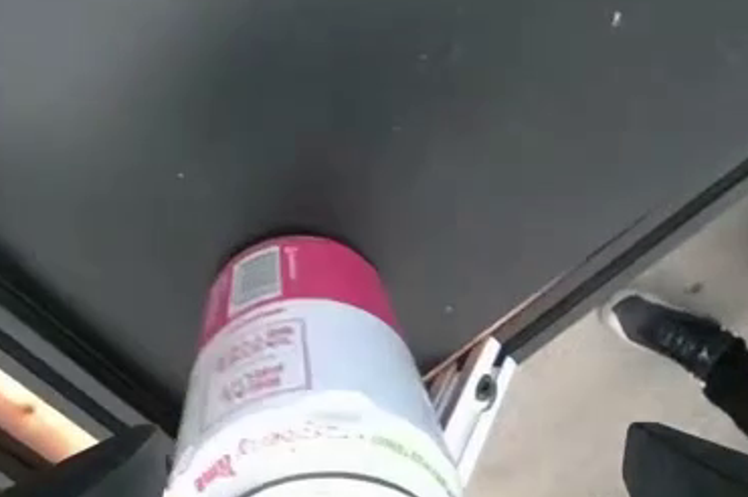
[request] Is the gripper lined up with the pink can @ <296, 465> to within 4 centimeters?
[reply] Yes
[request] Checking: how far is the pink can @ <296, 465> from my camera right now? (Unit: cm) Reply in plain English.
[reply] The range from the camera to the pink can @ <296, 465> is 13.1 centimeters.
